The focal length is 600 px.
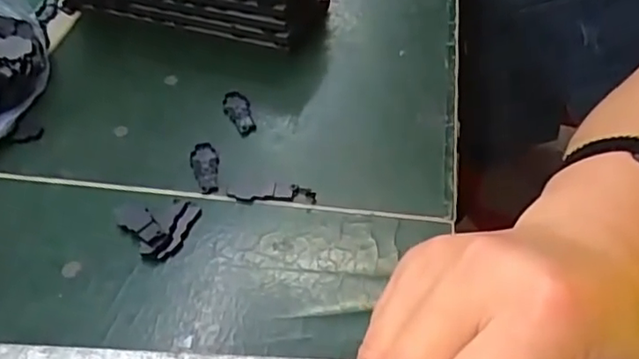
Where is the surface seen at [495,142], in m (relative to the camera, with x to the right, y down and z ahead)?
(0.270, -0.057, 0.922)

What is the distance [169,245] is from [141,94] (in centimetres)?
14.0

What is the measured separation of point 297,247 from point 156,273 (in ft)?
0.243

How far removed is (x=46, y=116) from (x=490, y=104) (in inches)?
25.51

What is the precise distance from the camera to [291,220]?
328 mm

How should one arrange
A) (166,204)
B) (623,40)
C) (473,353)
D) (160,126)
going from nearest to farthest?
(473,353)
(166,204)
(160,126)
(623,40)

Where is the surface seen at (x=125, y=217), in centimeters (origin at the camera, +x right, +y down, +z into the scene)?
(-10.7, 2.1, 33.2)

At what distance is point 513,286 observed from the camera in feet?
0.550

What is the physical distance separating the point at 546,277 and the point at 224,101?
0.912 ft

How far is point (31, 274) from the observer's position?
31.4 cm

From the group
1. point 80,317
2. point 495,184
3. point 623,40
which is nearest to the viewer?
point 80,317

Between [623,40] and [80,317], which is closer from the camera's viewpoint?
[80,317]

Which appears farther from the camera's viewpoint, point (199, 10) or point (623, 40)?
point (623, 40)

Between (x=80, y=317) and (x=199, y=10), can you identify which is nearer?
(x=80, y=317)

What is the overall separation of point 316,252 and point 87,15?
30.6 cm

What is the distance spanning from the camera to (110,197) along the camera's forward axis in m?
0.348

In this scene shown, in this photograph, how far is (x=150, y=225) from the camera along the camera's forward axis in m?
0.322

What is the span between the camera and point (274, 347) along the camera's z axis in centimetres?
27.8

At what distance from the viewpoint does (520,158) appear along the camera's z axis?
0.951 m

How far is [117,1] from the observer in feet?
1.521

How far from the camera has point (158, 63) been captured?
0.439m

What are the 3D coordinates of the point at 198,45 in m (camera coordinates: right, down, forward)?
(-0.090, -0.100, 0.447)

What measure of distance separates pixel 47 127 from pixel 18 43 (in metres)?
0.072
